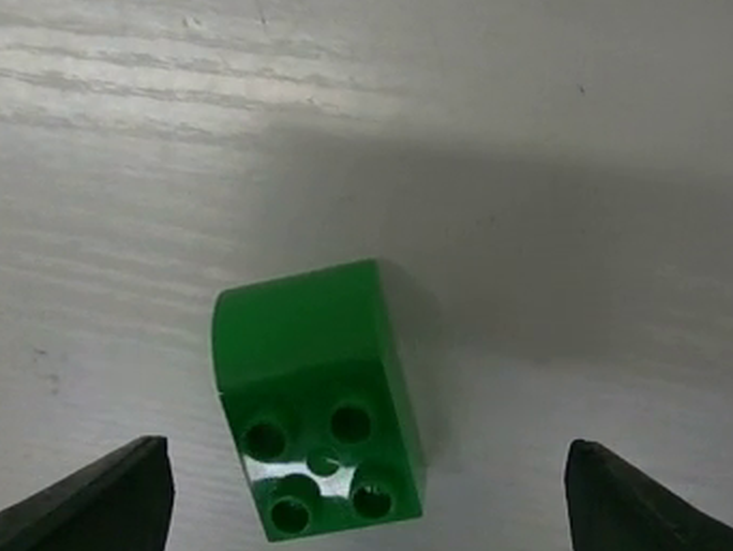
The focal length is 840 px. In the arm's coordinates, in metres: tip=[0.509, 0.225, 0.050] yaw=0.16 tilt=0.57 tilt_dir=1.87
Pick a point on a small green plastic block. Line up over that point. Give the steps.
Small green plastic block: at (305, 356)
Where the gripper would land: (367, 452)
Gap right in the image ≈ -0.011 m
Gap up in the image ≈ 0.017 m
Image right, in the arm's axes = (cos(yaw), sin(yaw)) = (cos(0.16), sin(0.16)) = (0.987, 0.159)
Image up, in the arm's axes = (-sin(yaw), cos(yaw)) = (-0.159, 0.987)
Move = gap right × image right + gap up × image up = -0.011 × (0.987, 0.159) + 0.017 × (-0.159, 0.987) = (-0.014, 0.015) m
Goal = tip + move = (0.509, 0.225) + (-0.014, 0.015) = (0.495, 0.240) m
Length of the move = √((-0.014)² + 0.015²) = 0.021 m
Lined up already (within 0.02 m)? 0.021 ≥ 0.02, so no
